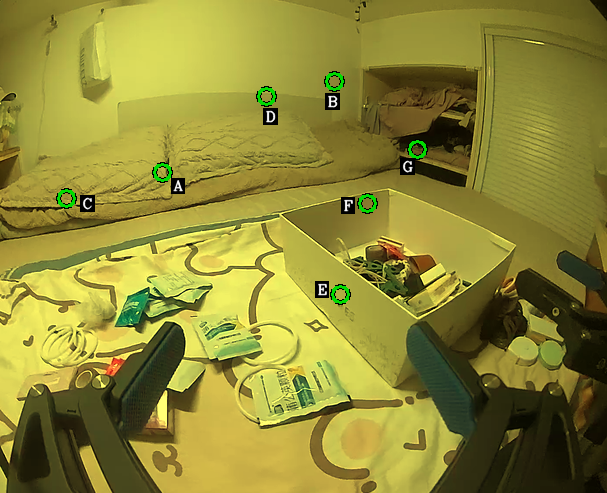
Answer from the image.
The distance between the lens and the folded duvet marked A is 0.809 m.
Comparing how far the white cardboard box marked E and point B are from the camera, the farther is point B.
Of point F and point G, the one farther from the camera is point G.
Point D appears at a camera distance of 1.204 m.
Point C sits 0.612 m from the camera.
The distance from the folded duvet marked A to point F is 0.696 m.
